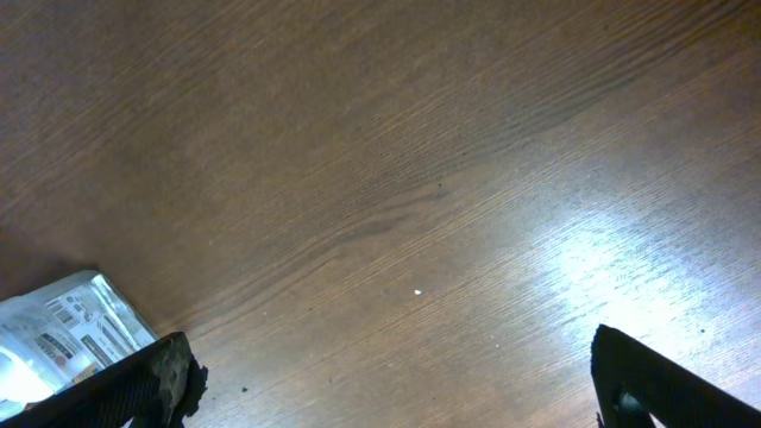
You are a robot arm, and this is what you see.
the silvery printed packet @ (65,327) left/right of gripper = left
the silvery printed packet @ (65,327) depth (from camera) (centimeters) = 25.9
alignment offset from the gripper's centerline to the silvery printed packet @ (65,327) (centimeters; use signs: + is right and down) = -21.2, 10.8
